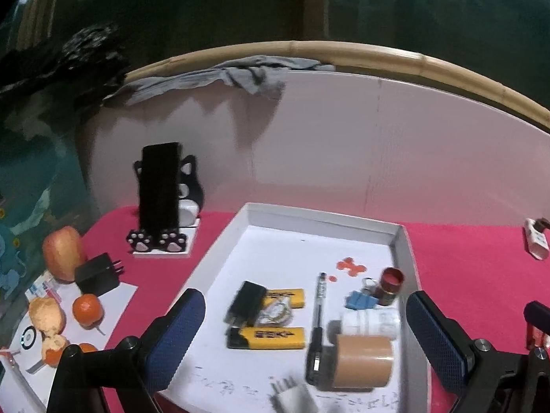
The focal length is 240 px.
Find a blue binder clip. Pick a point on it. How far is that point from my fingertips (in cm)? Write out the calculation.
Where the fingertips would meet: at (304, 289), depth ≈ 13.1 cm
Blue binder clip: at (360, 299), depth ≈ 26.6 cm
Ahead = object depth − fingertip depth = 26.6 − 13.1 = 13.5 cm
Right of the fingertips ≈ 6.4 cm
Down from the fingertips ≈ 4.9 cm
Total distance = √(ahead² + right² + down²) = √(13.5² + 6.4² + 4.9²) = 15.7 cm
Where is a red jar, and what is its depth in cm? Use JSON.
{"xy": [391, 284], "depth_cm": 25.4}
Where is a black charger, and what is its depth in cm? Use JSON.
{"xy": [247, 302], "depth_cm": 23.4}
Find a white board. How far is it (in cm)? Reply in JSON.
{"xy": [387, 146], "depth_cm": 35.6}
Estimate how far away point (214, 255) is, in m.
0.292
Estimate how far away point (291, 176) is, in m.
0.389
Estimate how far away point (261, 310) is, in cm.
24.1
